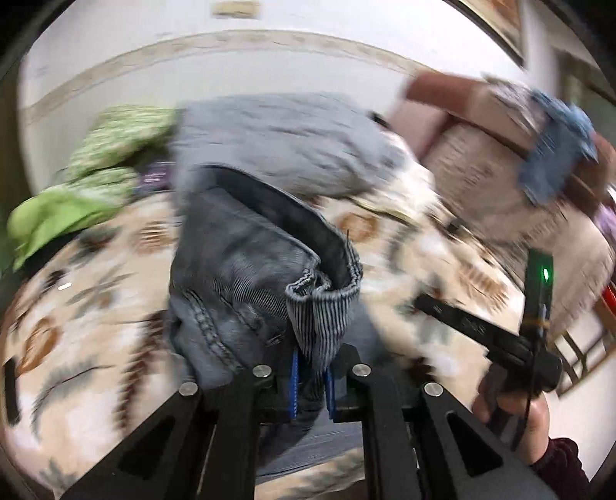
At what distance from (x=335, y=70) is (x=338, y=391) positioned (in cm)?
112.2

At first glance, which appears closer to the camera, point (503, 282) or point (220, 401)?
point (220, 401)

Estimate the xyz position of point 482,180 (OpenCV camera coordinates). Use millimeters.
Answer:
(555, -266, 562)

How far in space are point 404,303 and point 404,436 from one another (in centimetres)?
35.8

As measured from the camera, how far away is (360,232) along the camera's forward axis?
53.6 centimetres

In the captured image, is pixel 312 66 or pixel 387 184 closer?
pixel 387 184

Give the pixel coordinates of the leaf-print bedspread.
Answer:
(77,307)

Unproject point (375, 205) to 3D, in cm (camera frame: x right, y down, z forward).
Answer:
(18.6, -16.1, 61.2)

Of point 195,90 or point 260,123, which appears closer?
point 260,123

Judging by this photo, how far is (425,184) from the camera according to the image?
64.8 centimetres

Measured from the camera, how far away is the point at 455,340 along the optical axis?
31.8 cm

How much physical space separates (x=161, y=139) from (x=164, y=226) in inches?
12.29

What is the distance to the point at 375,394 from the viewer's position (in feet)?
0.213

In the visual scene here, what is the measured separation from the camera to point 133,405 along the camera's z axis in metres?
0.197

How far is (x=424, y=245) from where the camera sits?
1.639ft

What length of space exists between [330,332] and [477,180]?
2.585ft

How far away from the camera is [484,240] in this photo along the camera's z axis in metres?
0.539

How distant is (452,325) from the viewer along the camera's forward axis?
163 mm
